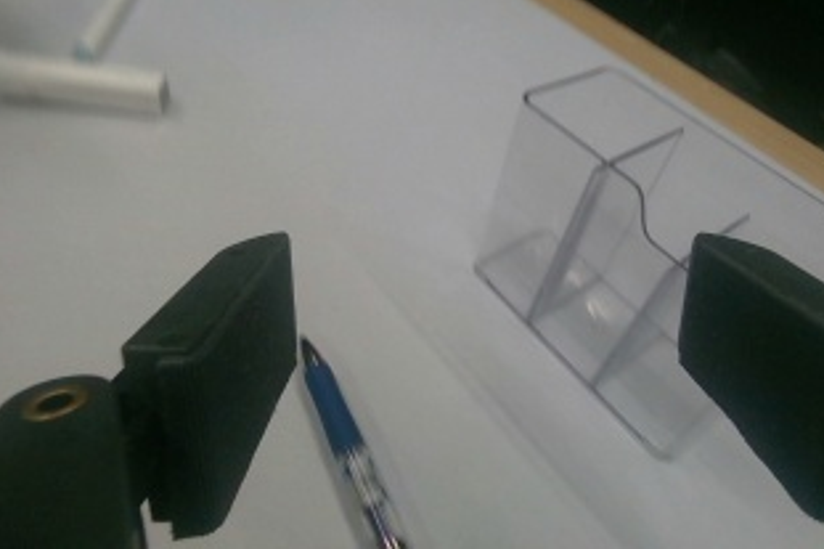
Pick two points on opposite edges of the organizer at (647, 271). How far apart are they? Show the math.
Real span: about 11.9 cm
Edge pixels: (540, 342), (739, 143)
Span in the image = sqrt((739 - 540)^2 + (342 - 143)^2) = 281 px
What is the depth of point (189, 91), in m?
0.364
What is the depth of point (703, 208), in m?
0.250
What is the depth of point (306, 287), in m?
0.268
